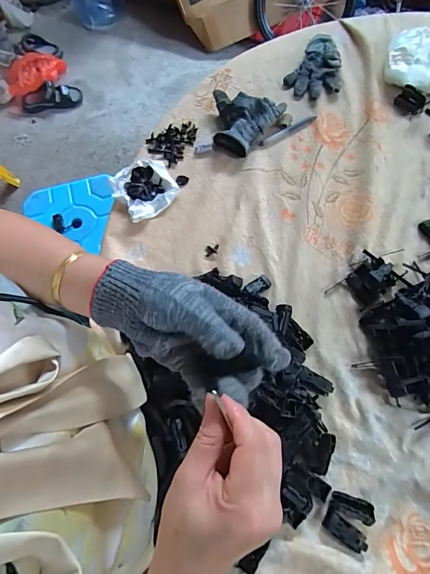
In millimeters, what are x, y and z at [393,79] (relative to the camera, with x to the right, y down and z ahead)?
(343, -398, 641)

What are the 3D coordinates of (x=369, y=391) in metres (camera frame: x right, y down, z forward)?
(0.203, 0.132, 0.500)

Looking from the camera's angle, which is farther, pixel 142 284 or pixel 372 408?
pixel 372 408

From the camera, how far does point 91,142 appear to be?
1.696 m

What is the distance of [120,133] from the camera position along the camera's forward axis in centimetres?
170.2

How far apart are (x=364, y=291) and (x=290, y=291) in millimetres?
107

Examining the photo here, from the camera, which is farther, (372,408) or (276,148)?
(276,148)

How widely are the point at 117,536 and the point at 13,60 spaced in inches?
90.79

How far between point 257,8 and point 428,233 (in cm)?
175.5

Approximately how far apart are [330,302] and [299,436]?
18.9 cm

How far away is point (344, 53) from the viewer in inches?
27.14

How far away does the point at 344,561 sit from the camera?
1.471 feet

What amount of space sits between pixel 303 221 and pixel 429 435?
1.085 feet

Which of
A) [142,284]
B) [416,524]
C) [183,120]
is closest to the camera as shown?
[142,284]

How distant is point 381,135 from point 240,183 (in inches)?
10.72

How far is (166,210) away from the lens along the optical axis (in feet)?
1.926

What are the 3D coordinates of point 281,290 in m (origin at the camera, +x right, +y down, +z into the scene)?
(0.099, 0.002, 0.546)

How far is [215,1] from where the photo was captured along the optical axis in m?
1.694

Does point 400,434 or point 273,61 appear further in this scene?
point 273,61

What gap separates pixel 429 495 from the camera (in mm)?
462

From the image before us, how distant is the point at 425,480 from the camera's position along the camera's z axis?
0.463m

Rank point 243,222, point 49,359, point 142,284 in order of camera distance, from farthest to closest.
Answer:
point 243,222 → point 142,284 → point 49,359

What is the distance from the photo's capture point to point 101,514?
0.971 feet
